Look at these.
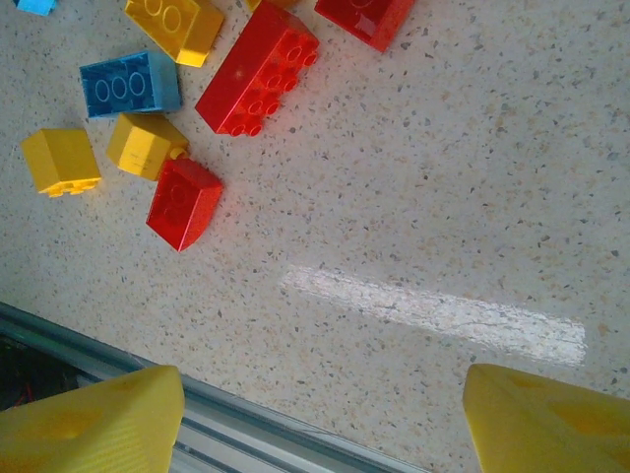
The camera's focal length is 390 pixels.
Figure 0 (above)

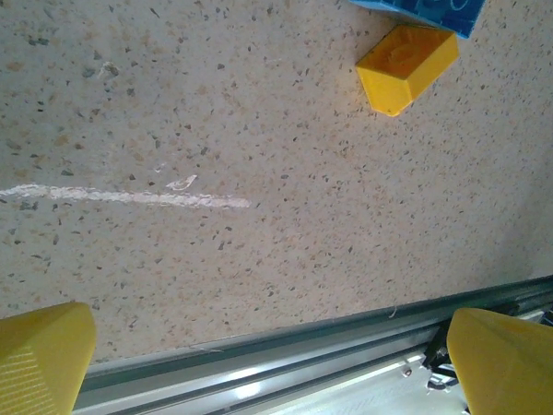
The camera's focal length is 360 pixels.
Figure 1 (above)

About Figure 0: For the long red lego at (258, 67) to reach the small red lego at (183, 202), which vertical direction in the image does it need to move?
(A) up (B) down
(B)
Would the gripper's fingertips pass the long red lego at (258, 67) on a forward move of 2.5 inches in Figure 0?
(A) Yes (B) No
(B)
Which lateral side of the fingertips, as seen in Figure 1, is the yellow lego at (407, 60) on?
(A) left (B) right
(B)
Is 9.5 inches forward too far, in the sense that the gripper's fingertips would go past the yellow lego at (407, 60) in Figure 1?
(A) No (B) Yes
(B)
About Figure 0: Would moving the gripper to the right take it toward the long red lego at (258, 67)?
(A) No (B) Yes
(A)
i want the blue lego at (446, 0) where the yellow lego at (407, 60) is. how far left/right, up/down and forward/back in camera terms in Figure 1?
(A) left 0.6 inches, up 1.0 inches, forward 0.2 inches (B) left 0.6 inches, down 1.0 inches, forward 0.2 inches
(B)
